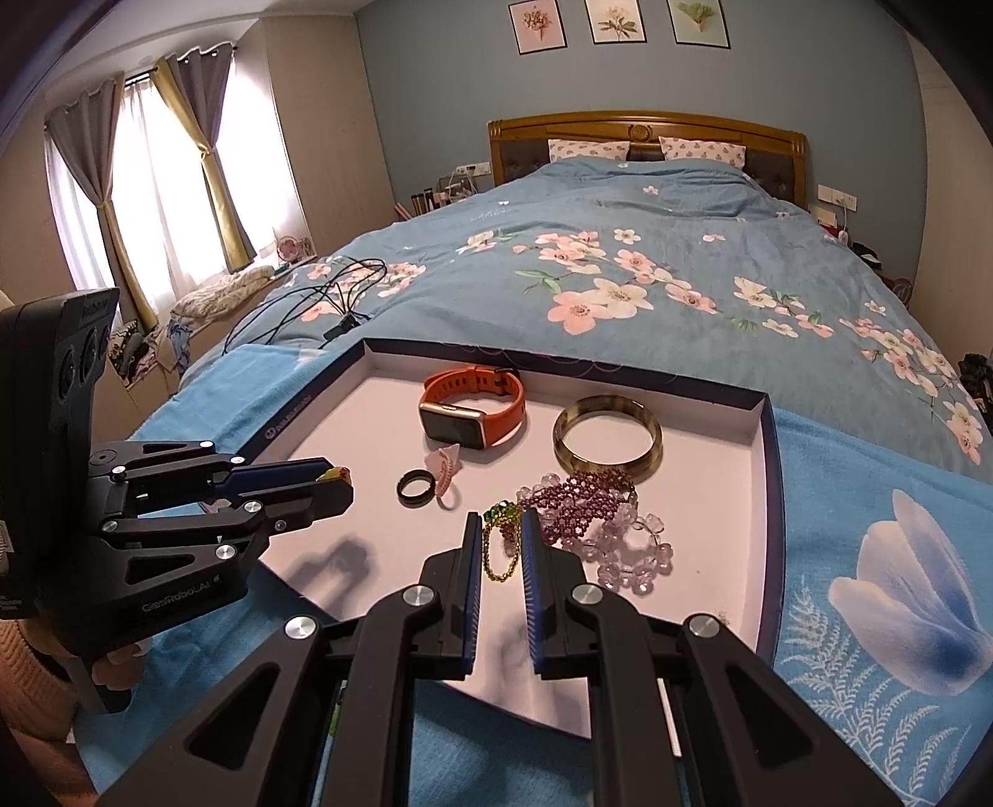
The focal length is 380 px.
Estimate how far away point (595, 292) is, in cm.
47.4
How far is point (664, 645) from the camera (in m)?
0.062
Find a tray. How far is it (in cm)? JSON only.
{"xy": [715, 491], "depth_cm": 17.4}
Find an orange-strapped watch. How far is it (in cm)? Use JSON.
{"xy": [467, 427], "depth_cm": 21.3}
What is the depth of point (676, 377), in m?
0.202
